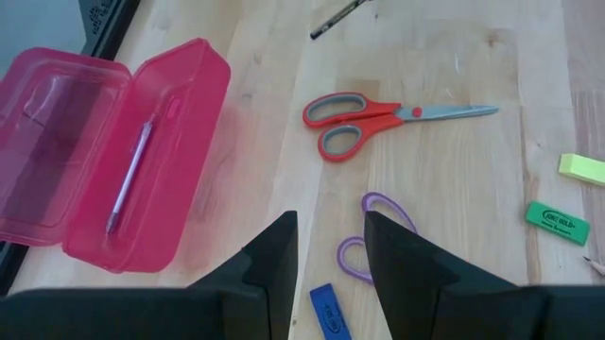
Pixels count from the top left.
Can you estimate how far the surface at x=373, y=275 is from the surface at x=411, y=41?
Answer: 12.8 in
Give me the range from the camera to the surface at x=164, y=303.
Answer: 1.4 in
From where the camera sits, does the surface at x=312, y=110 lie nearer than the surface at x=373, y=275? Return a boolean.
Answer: false
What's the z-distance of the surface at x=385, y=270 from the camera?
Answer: 3.4 in
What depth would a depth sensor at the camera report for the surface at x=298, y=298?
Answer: 10.7 in
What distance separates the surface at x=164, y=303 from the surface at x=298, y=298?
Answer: 10.1 in
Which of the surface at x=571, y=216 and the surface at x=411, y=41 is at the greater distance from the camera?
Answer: the surface at x=411, y=41
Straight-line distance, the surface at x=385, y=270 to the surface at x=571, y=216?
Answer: 10.5 in
